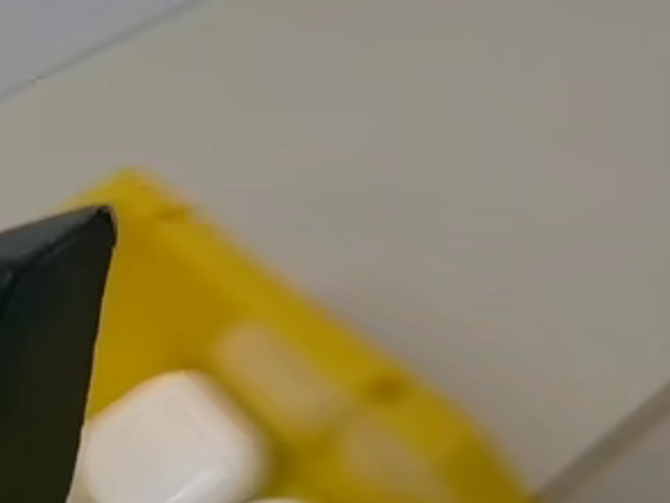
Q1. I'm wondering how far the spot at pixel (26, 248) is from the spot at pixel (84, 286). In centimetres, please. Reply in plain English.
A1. Roughly 1.2 centimeters in a straight line.

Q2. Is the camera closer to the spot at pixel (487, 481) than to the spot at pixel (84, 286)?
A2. No.

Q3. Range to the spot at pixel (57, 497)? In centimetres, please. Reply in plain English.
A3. The camera is 8.3 centimeters from the spot at pixel (57, 497).

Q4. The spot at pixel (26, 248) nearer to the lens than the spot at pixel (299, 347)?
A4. Yes.

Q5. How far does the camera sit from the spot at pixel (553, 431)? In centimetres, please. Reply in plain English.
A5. It's about 23.0 centimeters away.

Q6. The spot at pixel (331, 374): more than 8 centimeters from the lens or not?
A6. Yes.

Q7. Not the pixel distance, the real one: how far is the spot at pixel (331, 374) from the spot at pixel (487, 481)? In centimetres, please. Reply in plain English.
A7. approx 3.4 centimeters

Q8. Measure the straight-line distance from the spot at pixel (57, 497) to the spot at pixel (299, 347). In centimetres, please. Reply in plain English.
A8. The distance is about 8.4 centimeters.

